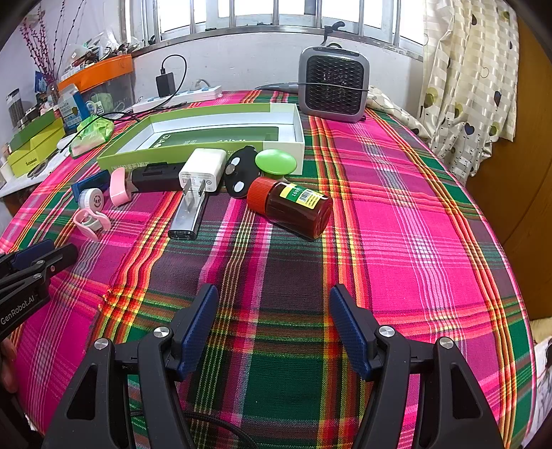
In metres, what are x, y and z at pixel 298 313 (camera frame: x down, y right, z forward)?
(0.049, 0.013, 0.115)

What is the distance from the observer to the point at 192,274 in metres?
0.13

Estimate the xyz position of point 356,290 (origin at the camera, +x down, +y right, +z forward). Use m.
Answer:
(0.040, 0.050, 0.124)

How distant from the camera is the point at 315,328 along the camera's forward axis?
0.11 m

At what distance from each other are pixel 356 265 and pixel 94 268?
0.649ft

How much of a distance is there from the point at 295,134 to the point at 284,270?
0.21 meters

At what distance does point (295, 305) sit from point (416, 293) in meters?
0.08

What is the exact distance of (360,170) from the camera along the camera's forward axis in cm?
22.3

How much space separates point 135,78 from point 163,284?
0.87 meters

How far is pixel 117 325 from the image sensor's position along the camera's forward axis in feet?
0.33

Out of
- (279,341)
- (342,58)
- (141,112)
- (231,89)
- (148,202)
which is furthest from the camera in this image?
(231,89)

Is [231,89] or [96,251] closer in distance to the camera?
[96,251]

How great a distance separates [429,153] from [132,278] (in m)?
0.42

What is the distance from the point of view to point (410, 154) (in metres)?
0.27

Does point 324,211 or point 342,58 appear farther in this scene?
point 342,58

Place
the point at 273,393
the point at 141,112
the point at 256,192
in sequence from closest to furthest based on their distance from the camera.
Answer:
the point at 273,393 < the point at 256,192 < the point at 141,112

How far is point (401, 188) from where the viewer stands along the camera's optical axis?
0.20m

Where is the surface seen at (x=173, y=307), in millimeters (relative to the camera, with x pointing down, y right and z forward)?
(49, -61, 114)

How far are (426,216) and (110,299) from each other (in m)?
0.27

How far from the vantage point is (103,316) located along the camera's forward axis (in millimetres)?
102

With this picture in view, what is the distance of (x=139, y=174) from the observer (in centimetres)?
18.3

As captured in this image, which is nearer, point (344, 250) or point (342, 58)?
point (344, 250)

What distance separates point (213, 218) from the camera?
168 mm
